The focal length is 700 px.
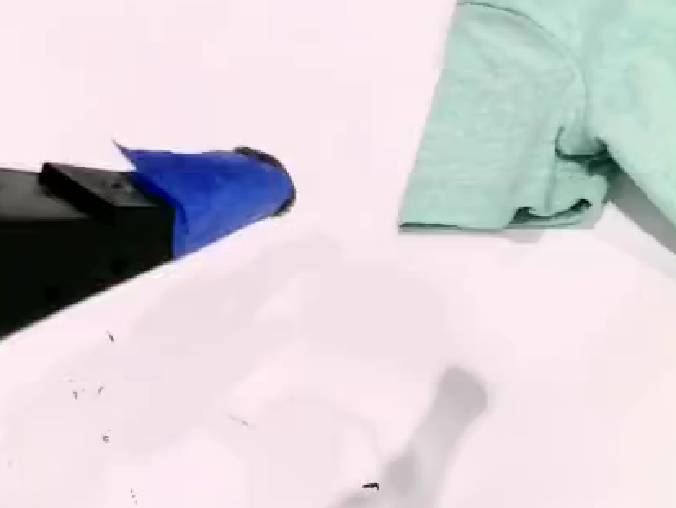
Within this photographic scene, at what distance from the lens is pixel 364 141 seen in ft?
0.86

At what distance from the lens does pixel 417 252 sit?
22.9 cm

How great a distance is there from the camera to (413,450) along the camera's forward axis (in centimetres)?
20.6

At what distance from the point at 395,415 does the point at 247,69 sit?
196 millimetres

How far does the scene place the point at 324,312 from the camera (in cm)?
24.4

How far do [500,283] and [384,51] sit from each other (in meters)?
0.12

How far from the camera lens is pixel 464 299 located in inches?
8.34

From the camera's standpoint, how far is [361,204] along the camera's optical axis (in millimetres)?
250

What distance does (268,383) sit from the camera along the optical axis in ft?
0.82

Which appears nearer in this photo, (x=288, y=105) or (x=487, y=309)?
(x=487, y=309)

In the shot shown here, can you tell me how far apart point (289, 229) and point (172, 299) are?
0.217 ft

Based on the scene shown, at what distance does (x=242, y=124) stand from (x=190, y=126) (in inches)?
1.47

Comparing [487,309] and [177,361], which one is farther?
[177,361]

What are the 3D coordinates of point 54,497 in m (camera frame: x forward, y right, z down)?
(0.301, -0.114, 0.107)

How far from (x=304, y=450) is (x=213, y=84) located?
0.657 feet

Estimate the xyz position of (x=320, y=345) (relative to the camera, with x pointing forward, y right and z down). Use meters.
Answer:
(0.240, -0.006, 0.034)

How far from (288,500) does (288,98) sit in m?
0.17

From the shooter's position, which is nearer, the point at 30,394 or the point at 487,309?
the point at 487,309

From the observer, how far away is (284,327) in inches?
9.98

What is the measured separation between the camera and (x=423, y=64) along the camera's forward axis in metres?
0.26

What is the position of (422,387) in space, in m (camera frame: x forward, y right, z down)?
(0.211, 0.025, 0.043)
